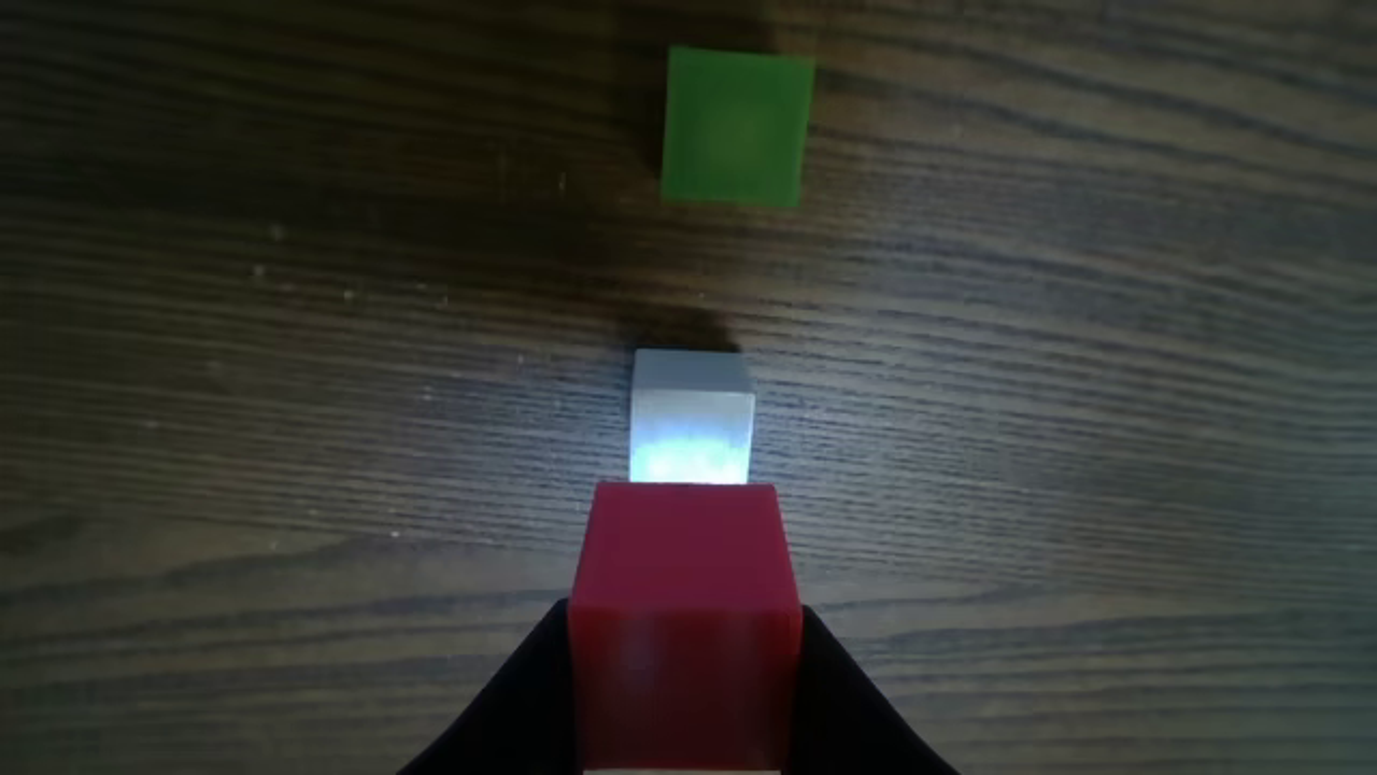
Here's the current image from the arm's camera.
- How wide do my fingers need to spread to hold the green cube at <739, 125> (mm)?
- 25 mm
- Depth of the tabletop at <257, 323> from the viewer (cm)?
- 16.5 cm
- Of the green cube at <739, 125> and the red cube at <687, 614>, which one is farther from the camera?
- the green cube
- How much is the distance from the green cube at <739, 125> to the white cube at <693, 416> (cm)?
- 5.7 cm
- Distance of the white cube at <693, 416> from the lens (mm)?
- 144 mm
